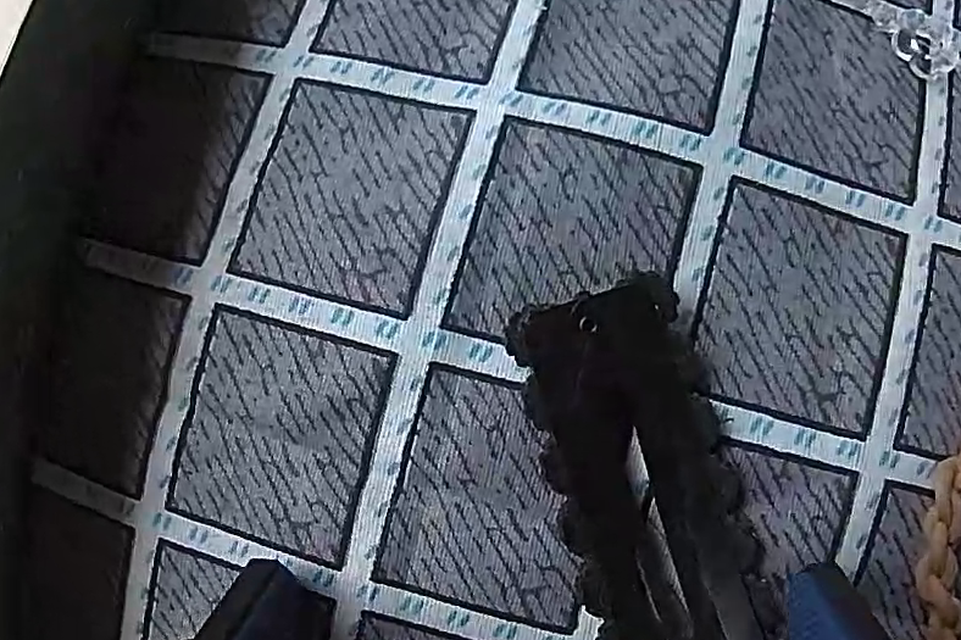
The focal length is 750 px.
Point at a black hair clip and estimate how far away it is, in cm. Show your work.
Location: (671, 584)
Endpoints: (576, 555), (739, 504)
Size in the image = √((739 - 576)² + (555 - 504)²) = 171 px
Actual size ≈ 2.7 cm
Depth = focal length × actual size / size in the image = 750 × 2.7 / 171 = 11.8 cm
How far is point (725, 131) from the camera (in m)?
0.123
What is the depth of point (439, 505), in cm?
12.0
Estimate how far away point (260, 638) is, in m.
0.097
